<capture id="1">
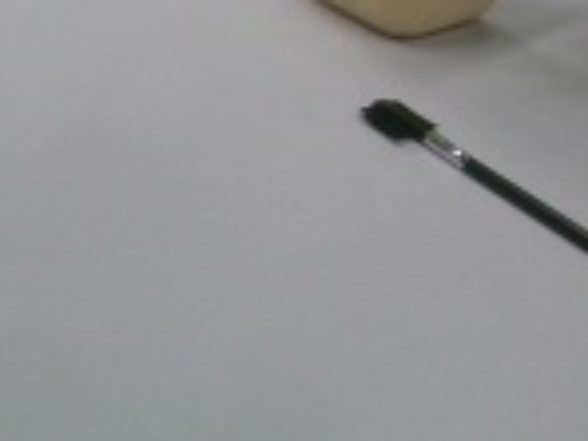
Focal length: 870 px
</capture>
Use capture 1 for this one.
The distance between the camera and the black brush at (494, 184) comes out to 34 centimetres.
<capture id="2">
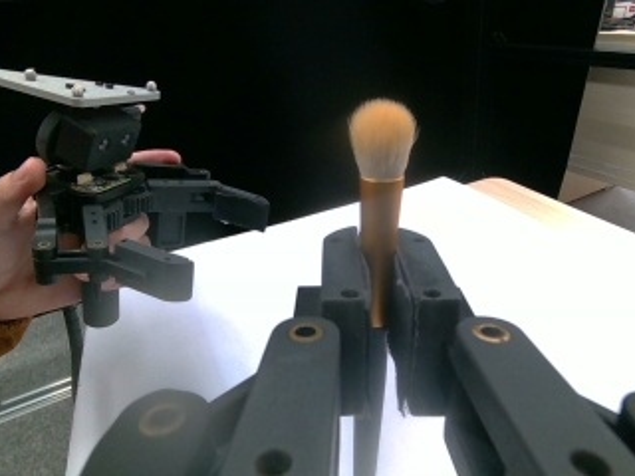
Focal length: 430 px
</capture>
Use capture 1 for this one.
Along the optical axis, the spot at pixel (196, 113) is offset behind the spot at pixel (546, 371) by 8 centimetres.
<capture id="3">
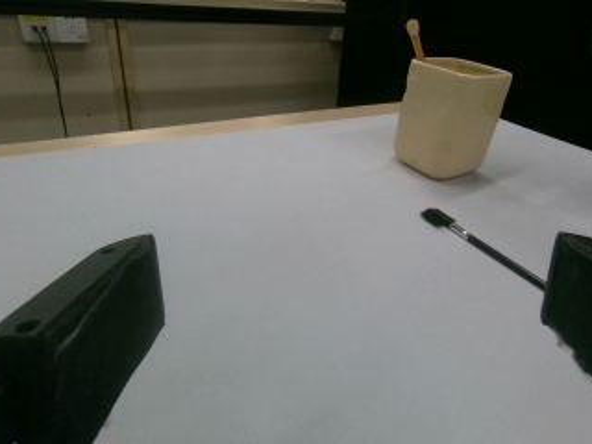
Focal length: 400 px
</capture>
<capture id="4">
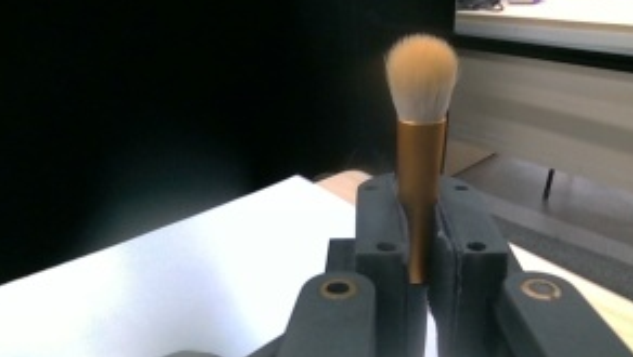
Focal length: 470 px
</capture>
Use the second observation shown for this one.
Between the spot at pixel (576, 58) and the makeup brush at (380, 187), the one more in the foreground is the makeup brush at (380, 187).
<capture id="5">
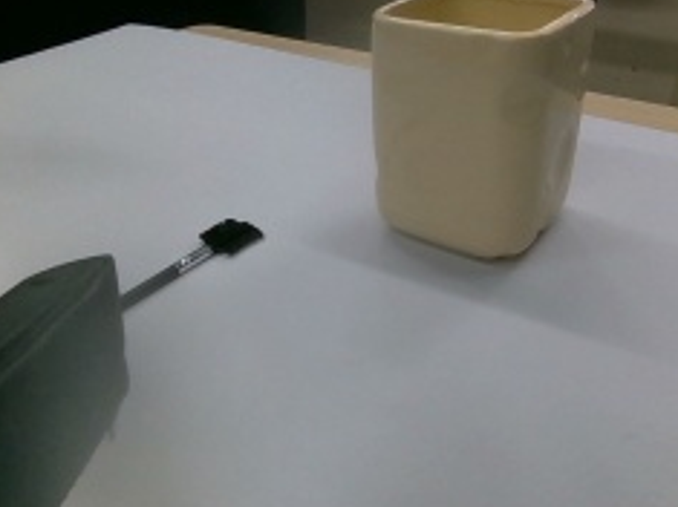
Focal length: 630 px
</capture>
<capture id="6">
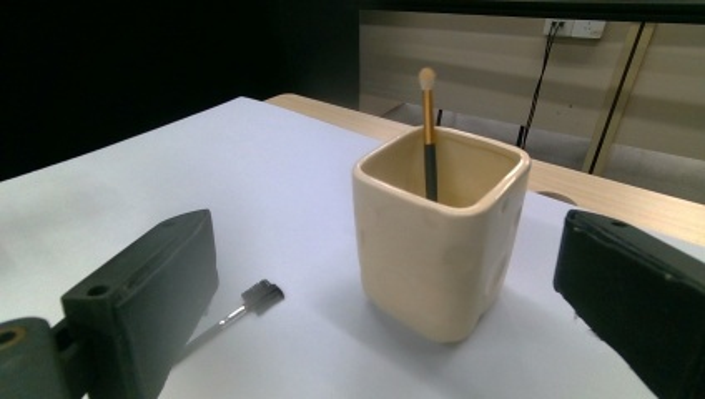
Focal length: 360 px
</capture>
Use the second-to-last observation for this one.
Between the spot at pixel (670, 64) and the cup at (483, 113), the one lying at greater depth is the spot at pixel (670, 64).
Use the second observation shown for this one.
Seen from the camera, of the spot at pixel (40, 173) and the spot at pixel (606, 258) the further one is the spot at pixel (606, 258).
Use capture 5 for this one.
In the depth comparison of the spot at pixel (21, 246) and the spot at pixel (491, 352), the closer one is the spot at pixel (491, 352).
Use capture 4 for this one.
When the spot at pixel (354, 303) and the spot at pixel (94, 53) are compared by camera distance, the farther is the spot at pixel (94, 53).
